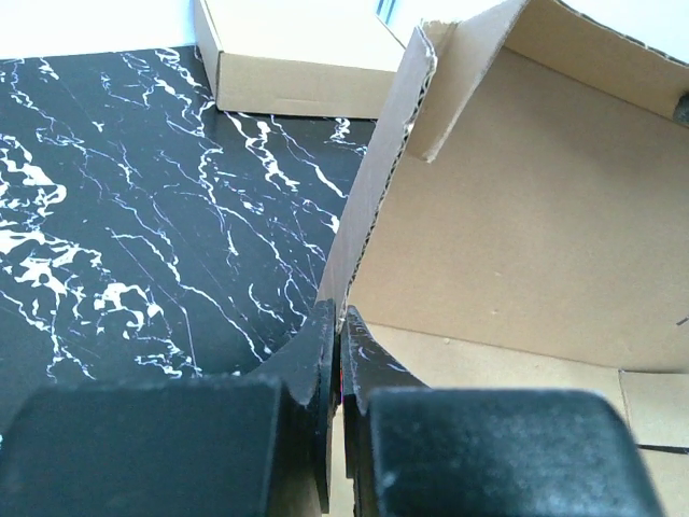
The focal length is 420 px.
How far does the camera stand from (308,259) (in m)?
0.354

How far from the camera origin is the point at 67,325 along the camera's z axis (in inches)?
10.30

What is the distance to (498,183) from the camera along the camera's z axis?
0.231 meters

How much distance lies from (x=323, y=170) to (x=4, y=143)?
0.907ft

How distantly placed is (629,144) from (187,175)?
0.334m

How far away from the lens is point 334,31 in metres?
0.530

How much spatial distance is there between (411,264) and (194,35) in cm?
47.5

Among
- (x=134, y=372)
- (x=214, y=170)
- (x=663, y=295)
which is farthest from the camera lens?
(x=214, y=170)

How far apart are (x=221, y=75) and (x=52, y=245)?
24.0cm

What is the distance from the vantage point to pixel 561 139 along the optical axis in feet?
0.691

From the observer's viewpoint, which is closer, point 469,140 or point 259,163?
point 469,140

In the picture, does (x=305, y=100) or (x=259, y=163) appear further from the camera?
(x=305, y=100)

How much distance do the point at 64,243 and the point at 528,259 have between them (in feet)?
1.055

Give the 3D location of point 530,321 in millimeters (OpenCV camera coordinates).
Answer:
(135, 43, 307)

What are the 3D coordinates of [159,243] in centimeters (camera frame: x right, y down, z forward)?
(-14.3, -1.4, 32.2)

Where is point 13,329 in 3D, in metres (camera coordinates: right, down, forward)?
(-0.202, 0.040, 0.252)

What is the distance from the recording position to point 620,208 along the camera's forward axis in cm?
23.9

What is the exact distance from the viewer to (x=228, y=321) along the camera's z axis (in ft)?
0.969

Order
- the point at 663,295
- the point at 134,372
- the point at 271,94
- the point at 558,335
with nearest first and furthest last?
the point at 134,372
the point at 663,295
the point at 558,335
the point at 271,94

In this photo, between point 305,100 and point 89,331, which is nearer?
point 89,331

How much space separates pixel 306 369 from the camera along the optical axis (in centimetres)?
8.7

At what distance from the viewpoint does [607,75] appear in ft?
0.537

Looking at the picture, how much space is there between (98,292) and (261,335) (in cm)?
11.3
